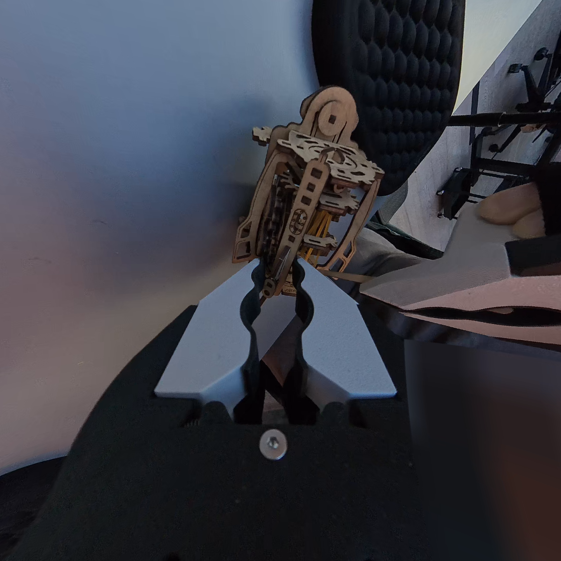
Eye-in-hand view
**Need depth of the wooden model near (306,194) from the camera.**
about 4.0 in

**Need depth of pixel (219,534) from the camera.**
about 1.5 in

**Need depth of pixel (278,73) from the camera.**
about 5.5 in

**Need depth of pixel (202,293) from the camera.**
about 7.4 in

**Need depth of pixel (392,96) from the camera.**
about 6.9 in

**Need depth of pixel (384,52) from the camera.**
about 6.0 in

